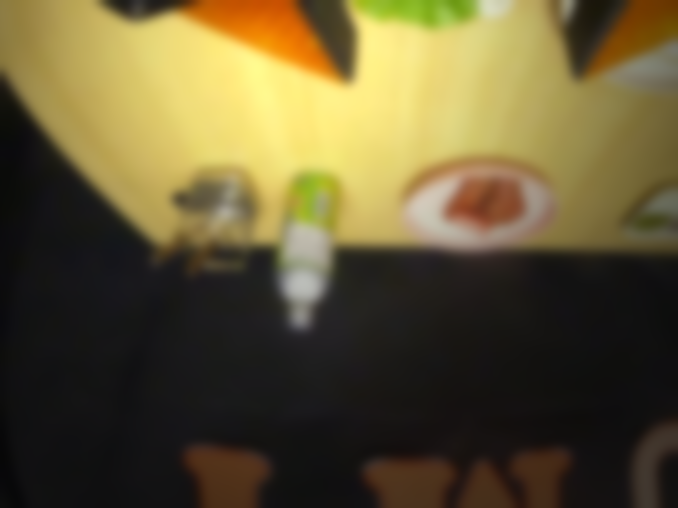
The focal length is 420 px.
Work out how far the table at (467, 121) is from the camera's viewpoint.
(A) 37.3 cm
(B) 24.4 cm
A
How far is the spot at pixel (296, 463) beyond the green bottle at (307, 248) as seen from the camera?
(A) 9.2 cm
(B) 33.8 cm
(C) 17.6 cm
C
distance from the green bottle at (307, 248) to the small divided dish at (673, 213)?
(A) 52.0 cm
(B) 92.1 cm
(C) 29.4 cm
A
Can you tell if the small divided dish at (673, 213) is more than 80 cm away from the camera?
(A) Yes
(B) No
B
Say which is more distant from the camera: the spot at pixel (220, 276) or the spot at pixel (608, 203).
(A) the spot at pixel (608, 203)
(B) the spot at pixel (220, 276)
B
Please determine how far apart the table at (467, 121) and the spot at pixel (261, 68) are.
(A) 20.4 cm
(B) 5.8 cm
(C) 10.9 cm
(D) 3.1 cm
A
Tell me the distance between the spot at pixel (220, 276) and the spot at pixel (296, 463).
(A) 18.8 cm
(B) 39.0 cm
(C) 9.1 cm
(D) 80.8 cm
B
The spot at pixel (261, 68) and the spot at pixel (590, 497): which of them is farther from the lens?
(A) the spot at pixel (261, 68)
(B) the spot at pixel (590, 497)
B
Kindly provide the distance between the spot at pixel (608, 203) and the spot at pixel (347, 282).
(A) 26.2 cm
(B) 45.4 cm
B
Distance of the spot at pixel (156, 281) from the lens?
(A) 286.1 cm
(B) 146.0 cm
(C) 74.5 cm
C
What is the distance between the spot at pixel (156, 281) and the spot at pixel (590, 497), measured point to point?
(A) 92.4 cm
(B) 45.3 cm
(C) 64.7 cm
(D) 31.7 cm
A
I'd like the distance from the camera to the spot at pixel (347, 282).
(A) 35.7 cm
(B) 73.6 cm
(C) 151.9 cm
B
